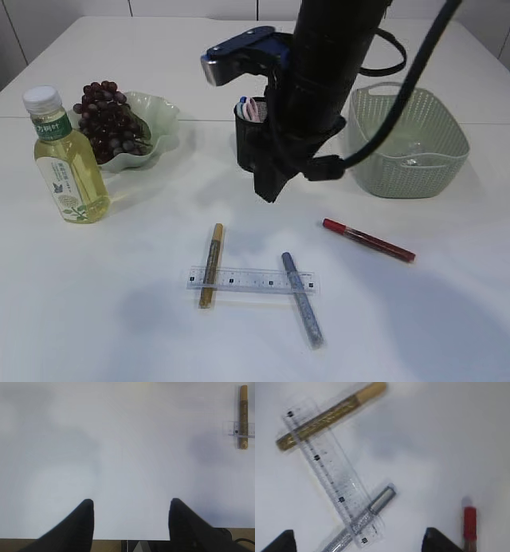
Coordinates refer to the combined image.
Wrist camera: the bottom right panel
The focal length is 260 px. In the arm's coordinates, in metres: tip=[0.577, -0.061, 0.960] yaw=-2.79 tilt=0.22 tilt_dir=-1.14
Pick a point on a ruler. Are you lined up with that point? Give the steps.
Ruler: at (334, 472)
Going straight down, the gripper lands at: (358, 472)
Gap right in the image ~ -0.026 m
Gap up in the image ~ 0.001 m
Image right, in the arm's axes = (cos(yaw), sin(yaw)) = (cos(-2.79), sin(-2.79)) = (-0.939, -0.344)
Image up, in the arm's axes = (-sin(yaw), cos(yaw)) = (0.344, -0.939)
Move = gap right * image right + gap up * image up = -0.026 * (-0.939, -0.344) + 0.001 * (0.344, -0.939) = (0.025, 0.008) m
Target = tip + move = (0.577, -0.061) + (0.025, 0.008) = (0.602, -0.053) m
Length of the move = sqrt(0.025**2 + 0.008**2) = 0.026 m
Lined up (within 0.02 m)? 0.026 >= 0.02, so no
